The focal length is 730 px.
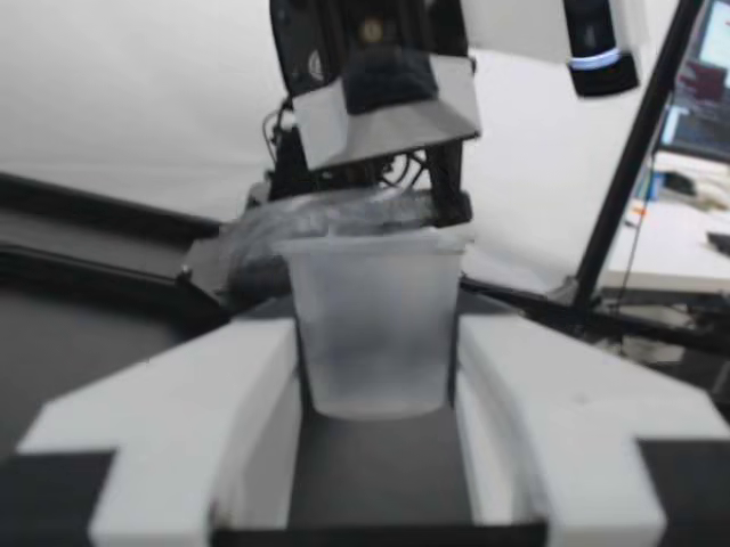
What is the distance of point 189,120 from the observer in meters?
0.85

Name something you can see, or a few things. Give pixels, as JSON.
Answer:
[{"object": "cup", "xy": [371, 325]}, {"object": "crinkled clear lid", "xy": [330, 217]}]

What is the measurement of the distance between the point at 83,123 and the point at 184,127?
110mm

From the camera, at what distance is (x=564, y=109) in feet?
2.60

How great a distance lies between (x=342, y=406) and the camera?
11.7cm

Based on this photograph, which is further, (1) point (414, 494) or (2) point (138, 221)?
(2) point (138, 221)

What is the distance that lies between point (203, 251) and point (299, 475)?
0.835 feet

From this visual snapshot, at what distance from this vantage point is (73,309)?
527 mm

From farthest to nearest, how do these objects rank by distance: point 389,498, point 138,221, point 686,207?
point 686,207 > point 138,221 > point 389,498

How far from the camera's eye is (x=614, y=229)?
76.5 centimetres

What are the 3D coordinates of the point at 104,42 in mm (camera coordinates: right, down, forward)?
(-311, -250, 798)

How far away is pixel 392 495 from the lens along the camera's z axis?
1.416ft

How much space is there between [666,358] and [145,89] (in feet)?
2.13

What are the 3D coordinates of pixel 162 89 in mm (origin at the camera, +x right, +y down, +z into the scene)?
(-257, -207, 832)

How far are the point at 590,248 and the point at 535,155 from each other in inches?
4.82

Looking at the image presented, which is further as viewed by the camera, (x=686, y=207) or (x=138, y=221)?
(x=686, y=207)

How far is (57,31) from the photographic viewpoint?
0.78m

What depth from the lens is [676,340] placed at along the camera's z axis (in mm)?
805
